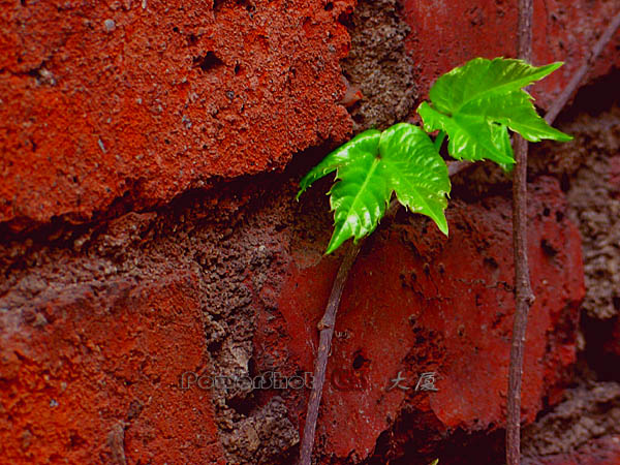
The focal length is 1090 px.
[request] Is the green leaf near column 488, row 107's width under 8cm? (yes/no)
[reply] Yes.
